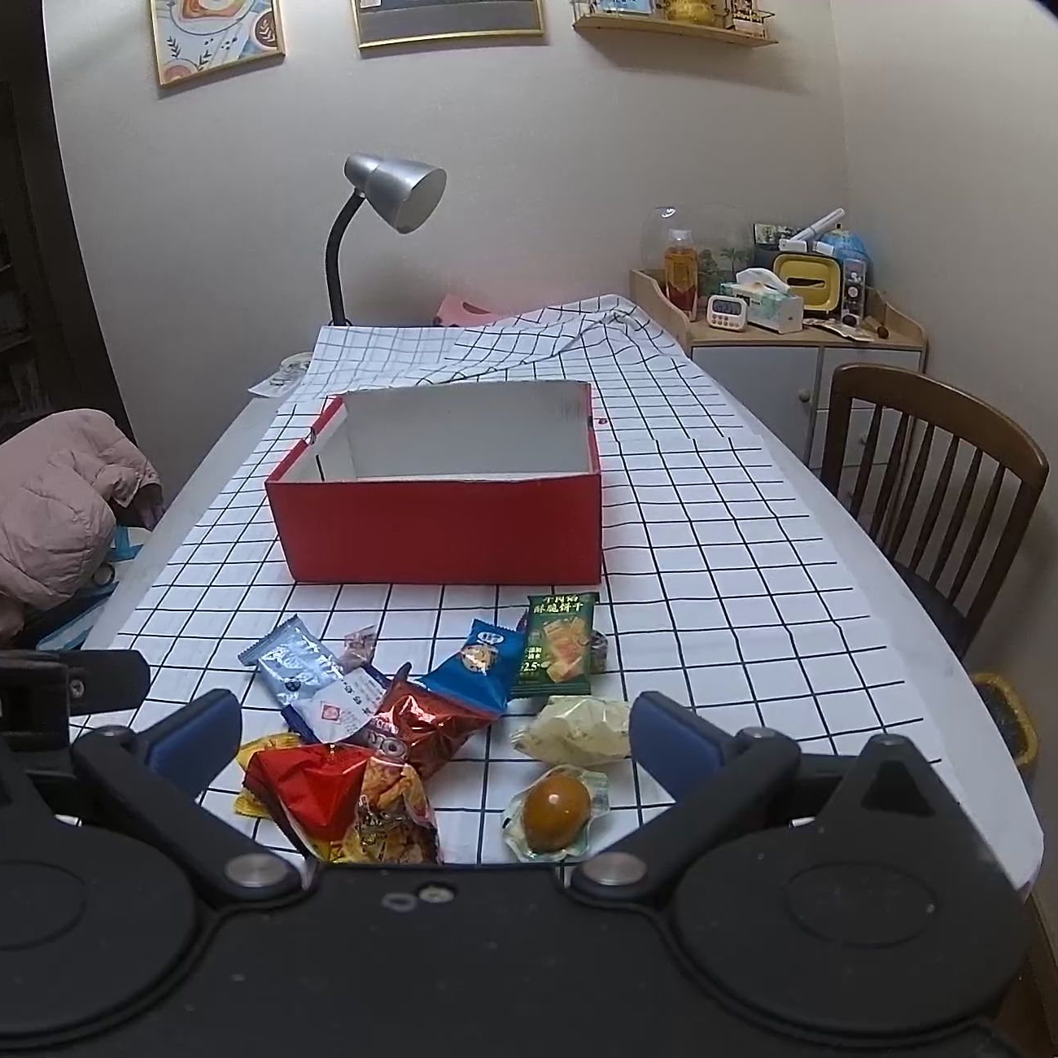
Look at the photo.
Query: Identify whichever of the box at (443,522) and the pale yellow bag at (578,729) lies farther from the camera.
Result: The box
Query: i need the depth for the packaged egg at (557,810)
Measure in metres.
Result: 0.306m
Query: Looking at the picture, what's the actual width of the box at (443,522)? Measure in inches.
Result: 10.8in
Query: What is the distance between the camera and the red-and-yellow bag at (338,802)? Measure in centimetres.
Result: 26.7cm
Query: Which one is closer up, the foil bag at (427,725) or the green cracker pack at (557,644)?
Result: The foil bag
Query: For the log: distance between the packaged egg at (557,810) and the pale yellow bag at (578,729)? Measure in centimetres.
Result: 5.1cm
